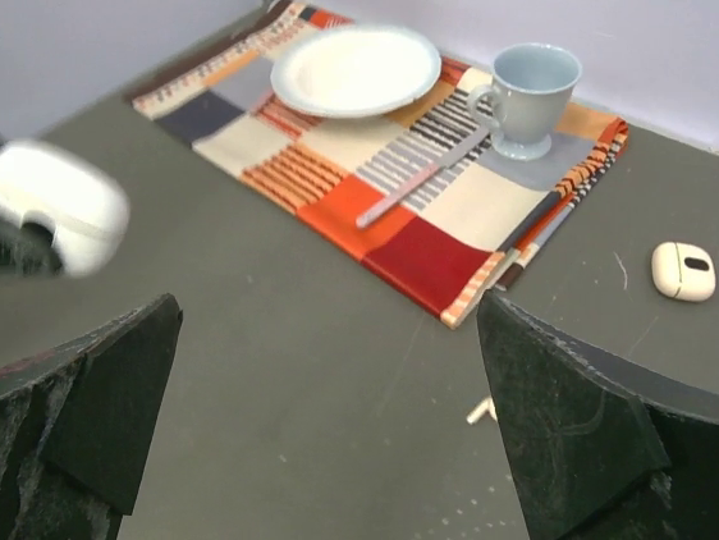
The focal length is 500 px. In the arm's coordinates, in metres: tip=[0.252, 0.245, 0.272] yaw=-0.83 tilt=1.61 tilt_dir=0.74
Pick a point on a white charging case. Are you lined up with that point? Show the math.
White charging case: pixel (36, 182)
Where the gripper would land if lowered straight down: (367, 520)
Offset right in the picture ≈ -0.108 m
Offset up in the picture ≈ 0.054 m
Picture right, in the arm's axes = (cos(yaw), sin(yaw)) = (cos(-0.83), sin(-0.83)) = (0.675, -0.738)
Picture up, in the arm's axes = (-sin(yaw), cos(yaw)) = (0.738, 0.675)
Move = offset right · picture right + offset up · picture up = -0.108 · (0.675, -0.738) + 0.054 · (0.738, 0.675) = (-0.033, 0.116) m
Target = tip + move = (0.252, 0.245) + (-0.033, 0.116) = (0.219, 0.361) m
Length of the move = √((-0.033)² + 0.116²) = 0.121 m
Lined up (within 0.02 m)? 0.121 ≥ 0.02, so no
